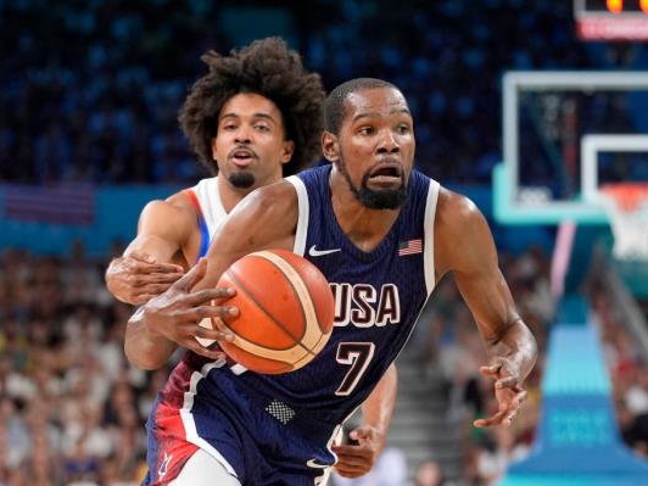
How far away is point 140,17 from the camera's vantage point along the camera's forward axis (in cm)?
3888

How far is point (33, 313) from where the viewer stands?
29286 mm

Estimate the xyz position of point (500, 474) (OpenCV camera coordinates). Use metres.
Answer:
(1.69, 2.22, 25.22)

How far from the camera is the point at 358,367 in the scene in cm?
899

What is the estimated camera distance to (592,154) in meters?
22.9

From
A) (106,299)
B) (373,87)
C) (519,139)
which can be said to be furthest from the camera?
(106,299)

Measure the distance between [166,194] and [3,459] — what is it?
269 inches

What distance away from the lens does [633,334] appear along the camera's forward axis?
96.4 ft

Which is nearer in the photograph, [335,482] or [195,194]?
[195,194]

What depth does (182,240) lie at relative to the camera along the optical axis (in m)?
10.5

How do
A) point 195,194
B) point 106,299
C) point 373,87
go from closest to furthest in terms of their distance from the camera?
point 373,87 < point 195,194 < point 106,299

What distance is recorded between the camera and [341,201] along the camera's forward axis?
881 centimetres

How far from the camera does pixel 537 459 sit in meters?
23.1

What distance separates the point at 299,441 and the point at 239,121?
230 centimetres

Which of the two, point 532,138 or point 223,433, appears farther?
point 532,138

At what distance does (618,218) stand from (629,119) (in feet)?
3.75

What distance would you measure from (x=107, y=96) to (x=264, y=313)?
27.0 meters

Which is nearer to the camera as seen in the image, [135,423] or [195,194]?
[195,194]

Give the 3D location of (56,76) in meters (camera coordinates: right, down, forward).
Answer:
(-3.55, -2.22, 34.97)

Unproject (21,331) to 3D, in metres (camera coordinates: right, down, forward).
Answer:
(-3.28, 0.96, 28.50)

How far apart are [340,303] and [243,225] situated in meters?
0.43

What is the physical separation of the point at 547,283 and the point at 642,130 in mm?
7595

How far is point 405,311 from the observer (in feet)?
29.2
